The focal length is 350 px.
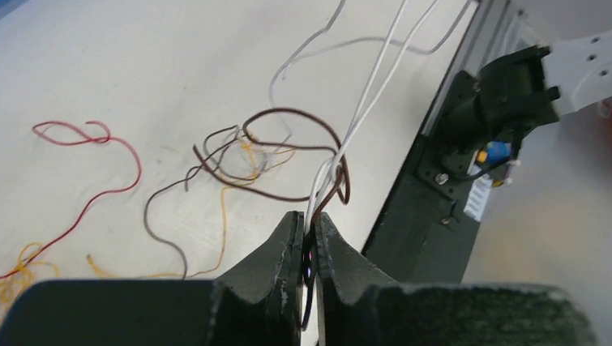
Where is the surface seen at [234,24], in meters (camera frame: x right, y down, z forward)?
(-0.083, -0.173, 0.413)

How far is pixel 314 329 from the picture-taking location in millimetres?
367

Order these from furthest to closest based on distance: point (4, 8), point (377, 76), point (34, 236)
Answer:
1. point (377, 76)
2. point (4, 8)
3. point (34, 236)

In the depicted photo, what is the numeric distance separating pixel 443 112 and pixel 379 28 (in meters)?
0.142

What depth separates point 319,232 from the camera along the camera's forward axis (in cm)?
11.6

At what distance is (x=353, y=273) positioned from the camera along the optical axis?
0.081 meters

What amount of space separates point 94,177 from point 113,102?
7.9 centimetres

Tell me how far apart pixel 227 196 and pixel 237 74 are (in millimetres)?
140

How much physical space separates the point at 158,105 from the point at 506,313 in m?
0.388

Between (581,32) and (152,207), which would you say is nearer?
(152,207)

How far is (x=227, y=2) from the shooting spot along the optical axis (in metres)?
0.416

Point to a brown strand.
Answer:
(293, 143)

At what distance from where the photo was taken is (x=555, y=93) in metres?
0.316

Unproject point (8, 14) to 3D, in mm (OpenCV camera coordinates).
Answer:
(-288, -153, 345)

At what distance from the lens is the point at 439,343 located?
0.029 meters

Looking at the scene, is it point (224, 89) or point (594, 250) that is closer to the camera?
point (224, 89)

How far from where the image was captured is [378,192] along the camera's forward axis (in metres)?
0.422

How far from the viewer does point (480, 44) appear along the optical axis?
0.525 m
